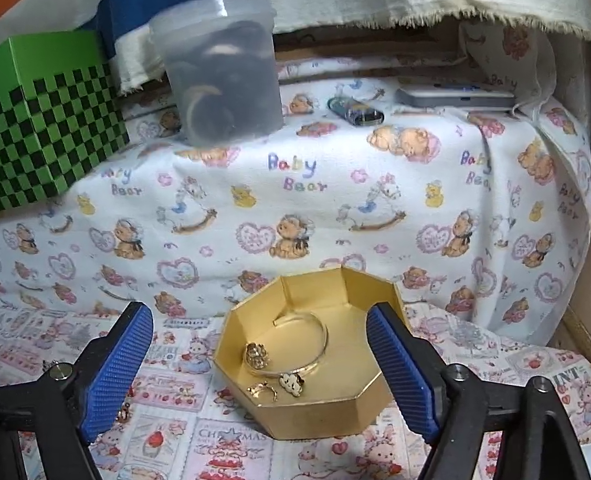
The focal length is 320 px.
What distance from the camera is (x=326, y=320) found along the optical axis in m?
0.25

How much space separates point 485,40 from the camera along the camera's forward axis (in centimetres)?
21.6

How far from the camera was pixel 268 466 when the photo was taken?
5.93 inches

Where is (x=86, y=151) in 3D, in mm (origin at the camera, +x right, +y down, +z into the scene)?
(-177, -74, 226)

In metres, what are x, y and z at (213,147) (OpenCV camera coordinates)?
(-0.055, -0.063, 0.207)

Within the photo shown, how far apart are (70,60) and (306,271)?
268 mm

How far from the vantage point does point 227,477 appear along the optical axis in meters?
0.14

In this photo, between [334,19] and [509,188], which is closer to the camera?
[509,188]

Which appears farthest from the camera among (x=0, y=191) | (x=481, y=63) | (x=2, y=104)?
(x=481, y=63)

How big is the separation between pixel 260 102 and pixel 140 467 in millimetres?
255

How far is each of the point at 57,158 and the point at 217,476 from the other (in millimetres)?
245

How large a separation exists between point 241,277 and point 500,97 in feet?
0.83

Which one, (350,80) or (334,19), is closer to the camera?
(334,19)

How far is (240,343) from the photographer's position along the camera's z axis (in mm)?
224

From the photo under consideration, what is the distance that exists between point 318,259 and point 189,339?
0.409 ft

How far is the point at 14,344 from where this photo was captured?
0.23 meters

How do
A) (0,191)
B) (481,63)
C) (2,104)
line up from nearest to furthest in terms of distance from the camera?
(2,104), (0,191), (481,63)

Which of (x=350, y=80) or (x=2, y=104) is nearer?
(x=2, y=104)

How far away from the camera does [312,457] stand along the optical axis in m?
0.15

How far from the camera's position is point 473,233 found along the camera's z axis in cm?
22.5

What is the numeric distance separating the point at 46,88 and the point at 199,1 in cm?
13.3

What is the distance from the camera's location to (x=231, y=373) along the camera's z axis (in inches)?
7.78

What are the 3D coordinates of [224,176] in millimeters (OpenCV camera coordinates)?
(-45, -41, 202)
